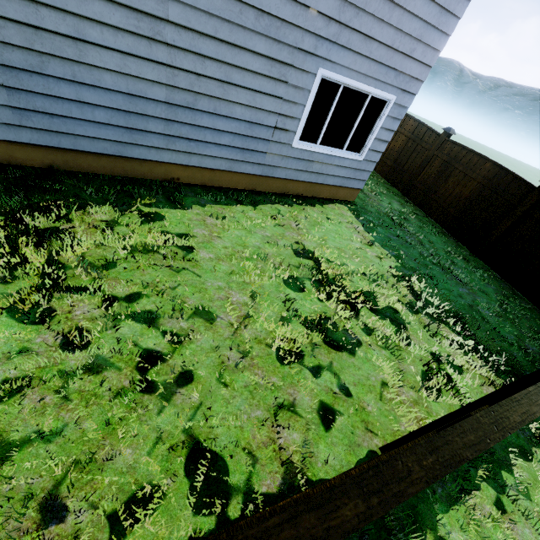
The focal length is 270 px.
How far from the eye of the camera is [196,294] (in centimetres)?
363

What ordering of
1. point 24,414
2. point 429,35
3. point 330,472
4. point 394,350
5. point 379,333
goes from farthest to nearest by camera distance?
point 429,35 → point 379,333 → point 394,350 → point 330,472 → point 24,414

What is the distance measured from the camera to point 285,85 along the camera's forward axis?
4789 millimetres

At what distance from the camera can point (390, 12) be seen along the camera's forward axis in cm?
452

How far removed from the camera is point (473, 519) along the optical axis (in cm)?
265

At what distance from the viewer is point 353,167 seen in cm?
662

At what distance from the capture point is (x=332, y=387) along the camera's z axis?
10.7ft

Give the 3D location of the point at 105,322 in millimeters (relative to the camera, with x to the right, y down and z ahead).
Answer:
(-1816, 581, 2973)

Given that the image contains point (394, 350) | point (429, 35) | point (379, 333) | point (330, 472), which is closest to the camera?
point (330, 472)

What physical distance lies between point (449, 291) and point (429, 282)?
47 cm

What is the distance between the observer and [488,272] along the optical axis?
6.98m

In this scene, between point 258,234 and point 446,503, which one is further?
point 258,234

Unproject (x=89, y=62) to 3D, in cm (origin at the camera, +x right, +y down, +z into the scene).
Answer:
(-250, -286, 373)

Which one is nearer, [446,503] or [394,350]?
[446,503]

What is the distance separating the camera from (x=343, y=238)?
593 centimetres

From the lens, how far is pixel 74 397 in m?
2.40

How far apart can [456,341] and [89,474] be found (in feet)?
17.1

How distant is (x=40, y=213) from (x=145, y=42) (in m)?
2.82

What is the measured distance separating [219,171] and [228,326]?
349 cm

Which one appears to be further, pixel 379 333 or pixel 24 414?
pixel 379 333

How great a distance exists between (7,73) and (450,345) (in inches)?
297

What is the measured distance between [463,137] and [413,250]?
4010cm

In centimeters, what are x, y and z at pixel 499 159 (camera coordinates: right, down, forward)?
(2574, -1247, 3034)
